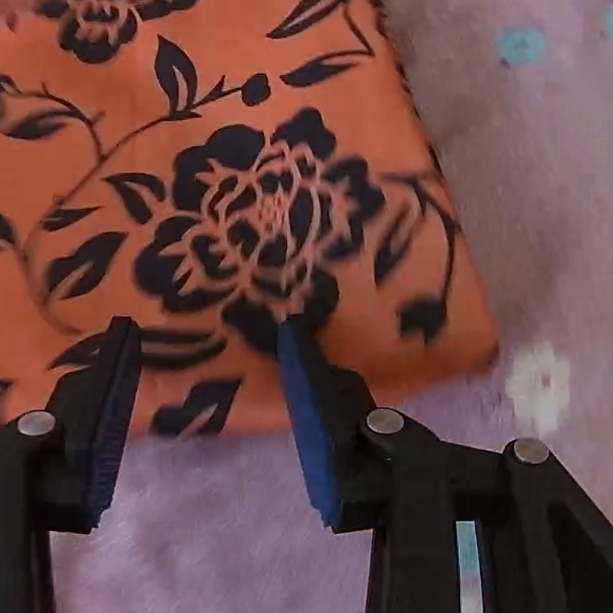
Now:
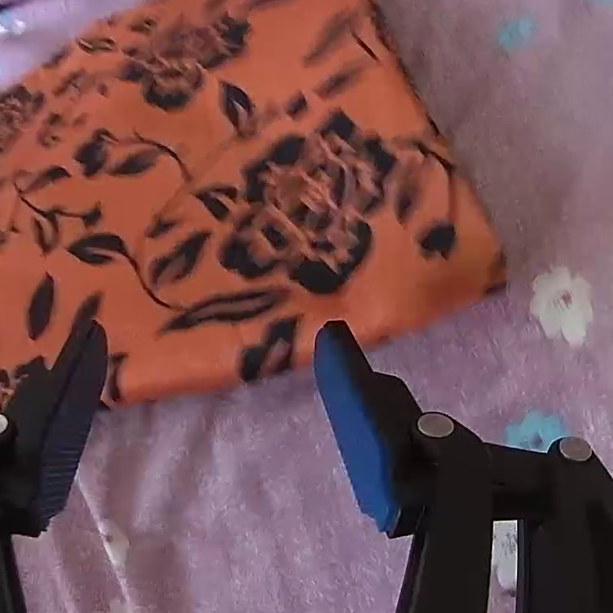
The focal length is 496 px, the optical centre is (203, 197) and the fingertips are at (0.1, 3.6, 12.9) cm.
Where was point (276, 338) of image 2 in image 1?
[208, 405]
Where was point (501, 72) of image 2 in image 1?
[501, 88]
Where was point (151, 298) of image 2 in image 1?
[42, 312]
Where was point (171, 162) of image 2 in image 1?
[83, 132]
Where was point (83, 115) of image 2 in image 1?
out of view
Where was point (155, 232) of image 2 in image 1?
[54, 223]
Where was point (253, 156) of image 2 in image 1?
[190, 146]
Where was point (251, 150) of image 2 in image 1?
[188, 136]
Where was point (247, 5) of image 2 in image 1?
out of view
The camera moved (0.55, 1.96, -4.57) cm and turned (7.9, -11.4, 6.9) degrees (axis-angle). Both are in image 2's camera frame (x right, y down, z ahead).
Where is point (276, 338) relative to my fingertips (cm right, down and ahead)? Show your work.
Same point in image 1: (208, 405)
Lens distortion: noticeable, but triangulation still works here
Without the rotation = (208, 405) rotated by (-7.9, 11.4, -6.9) degrees = (345, 490)
Parallax in y = 490 - 338 = 152 px
Pixels from centre = 490 - 197 = 293 px
Depth = (focal length * move down - pixels from centre * move ahead) / parallax = (496 * 1.96 - 293 * (-4.57)) / 152 = (972.16 - (-1339.01)) / 152 = 2311.17 / 152 = 15.2 cm
Right of the camera ~ 2.3 cm
Down from the camera ~ 4.5 cm
From the fingertips = (right, down, depth) - fingertips = (2.3, 4.5, 15.2) - (0.1, 3.6, 12.9) = (2.2, 0.9, 2.3) cm
If I closed now, would that point be between the fingertips? no
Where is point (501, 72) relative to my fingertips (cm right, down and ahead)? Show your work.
Same point in image 1: (501, 88)
Lens distortion: noticeable, but triangulation still works here
Without the rotation = (501, 88) rotated by (-7.9, 11.4, -6.9) degrees = (630, 101)
Parallax in x = 630 - 501 = 129 px
Pixels from centre = 630 - 203 = 427 px
Depth = (focal length * move right - pixels from centre * move ahead) / parallax = (496 * 0.55 - 427 * (-4.57)) / 129 = (272.8 - (-1951.39)) / 129 = 2224.19 / 129 = 17.2 cm
Right of the camera ~ 12.2 cm
Down from the camera ~ -5.1 cm
From the fingertips = (right, down, depth) - fingertips = (12.2, -5.1, 17.2) - (0.1, 3.6, 12.9) = (12.1, -8.7, 4.3) cm
If I closed now, would that point be between the fingertips? no
